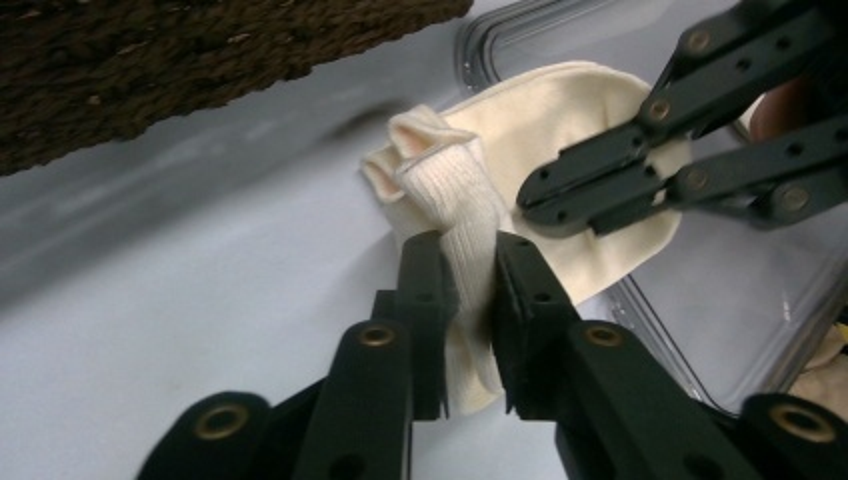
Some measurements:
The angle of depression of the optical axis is 65 deg.
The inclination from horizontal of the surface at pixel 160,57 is 75 deg.
